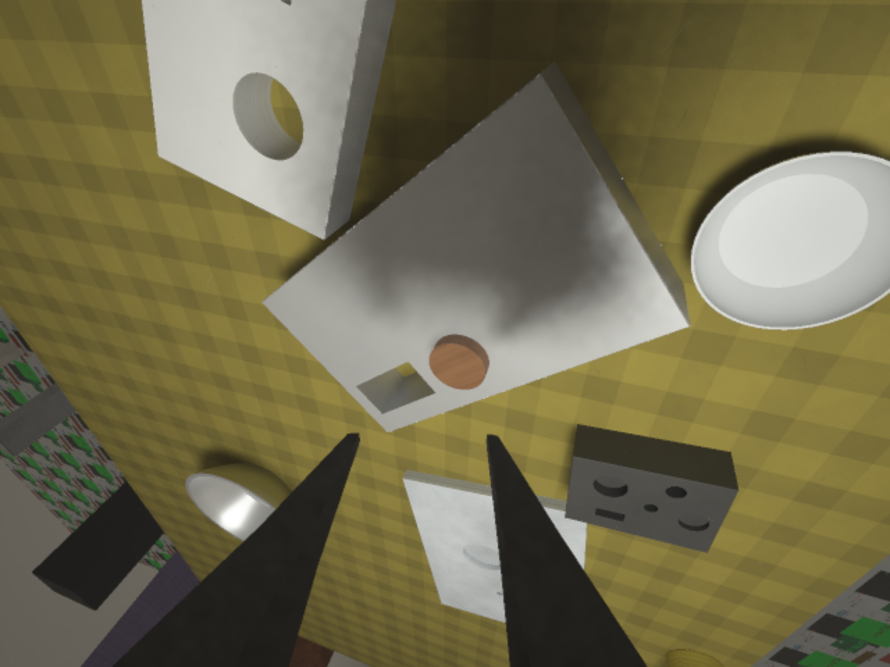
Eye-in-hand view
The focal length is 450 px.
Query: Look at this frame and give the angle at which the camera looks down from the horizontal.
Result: 49 degrees
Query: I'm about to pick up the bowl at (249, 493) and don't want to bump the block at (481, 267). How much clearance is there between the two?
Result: 190 mm
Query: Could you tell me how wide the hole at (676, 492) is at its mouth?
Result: 10 mm
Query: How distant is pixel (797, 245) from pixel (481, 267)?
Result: 123 mm
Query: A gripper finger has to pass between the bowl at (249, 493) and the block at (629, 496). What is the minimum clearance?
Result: 256 mm
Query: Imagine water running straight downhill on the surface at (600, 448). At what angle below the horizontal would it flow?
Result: 90 degrees
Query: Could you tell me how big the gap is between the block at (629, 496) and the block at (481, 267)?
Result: 61 mm
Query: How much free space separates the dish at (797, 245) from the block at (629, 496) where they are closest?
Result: 92 mm
